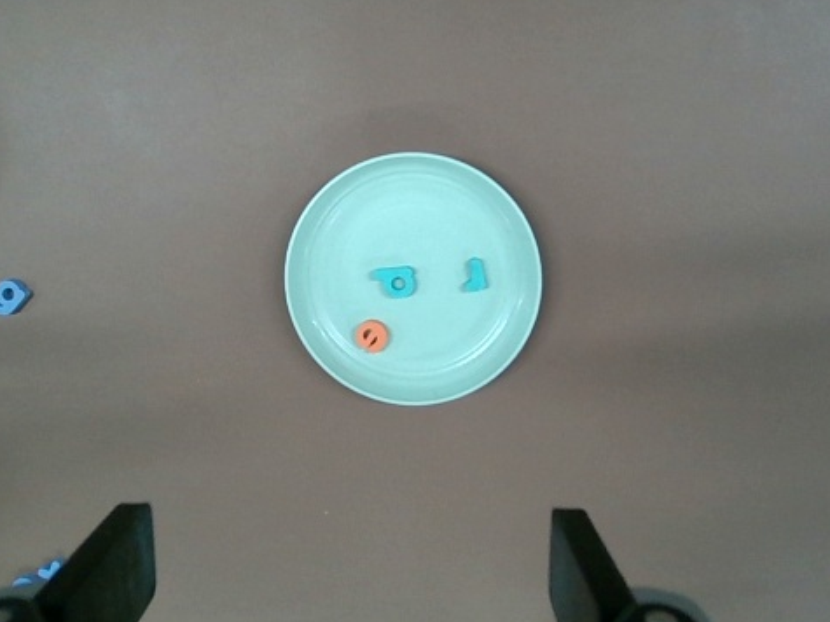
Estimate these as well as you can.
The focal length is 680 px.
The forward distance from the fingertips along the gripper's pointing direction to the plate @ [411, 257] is 0.382 meters.
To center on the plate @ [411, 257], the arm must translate right.
